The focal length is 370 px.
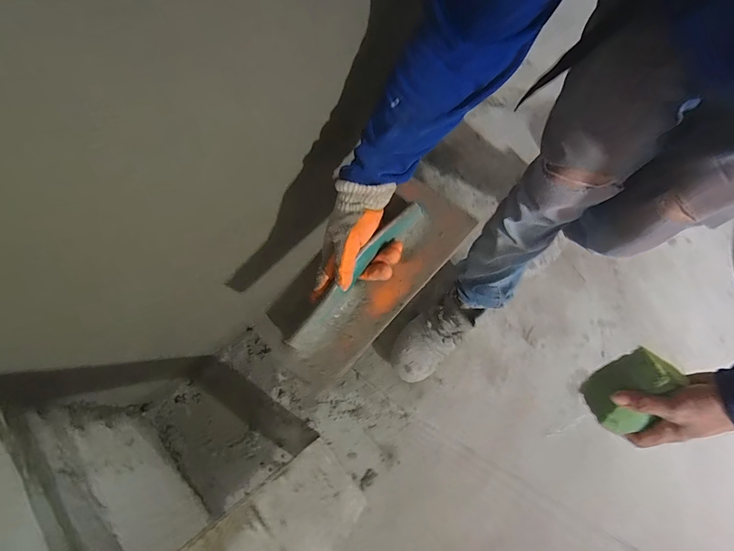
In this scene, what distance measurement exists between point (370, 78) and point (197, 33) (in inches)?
8.36

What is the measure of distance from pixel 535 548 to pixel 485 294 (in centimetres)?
52.1

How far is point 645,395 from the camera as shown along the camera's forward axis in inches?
16.46

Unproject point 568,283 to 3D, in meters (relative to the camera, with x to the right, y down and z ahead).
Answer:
(0.515, 0.021, 0.935)

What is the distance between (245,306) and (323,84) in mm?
467

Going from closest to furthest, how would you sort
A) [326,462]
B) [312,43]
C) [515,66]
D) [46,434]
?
[515,66]
[312,43]
[46,434]
[326,462]

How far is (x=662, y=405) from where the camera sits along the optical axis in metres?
0.405

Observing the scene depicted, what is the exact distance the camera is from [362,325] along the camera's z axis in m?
0.508

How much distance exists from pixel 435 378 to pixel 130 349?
0.602 metres

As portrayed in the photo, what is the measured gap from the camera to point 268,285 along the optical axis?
2.504 ft

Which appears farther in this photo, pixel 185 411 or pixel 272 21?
pixel 185 411

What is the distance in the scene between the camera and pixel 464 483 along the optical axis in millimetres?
752

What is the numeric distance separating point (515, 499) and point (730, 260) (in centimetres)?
82.7

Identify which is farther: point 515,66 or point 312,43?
point 312,43

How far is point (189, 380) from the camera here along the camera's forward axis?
80.0 centimetres

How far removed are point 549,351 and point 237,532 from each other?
28.93 inches

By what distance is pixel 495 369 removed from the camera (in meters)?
0.842

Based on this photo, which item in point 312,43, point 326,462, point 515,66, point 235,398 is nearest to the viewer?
point 515,66

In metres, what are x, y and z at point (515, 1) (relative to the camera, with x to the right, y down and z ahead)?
(0.114, -0.211, 0.282)

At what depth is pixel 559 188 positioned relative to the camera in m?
0.486

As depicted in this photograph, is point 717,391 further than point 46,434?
No

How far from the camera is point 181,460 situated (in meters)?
0.755

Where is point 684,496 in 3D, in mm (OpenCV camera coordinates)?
(668, 464, 770)
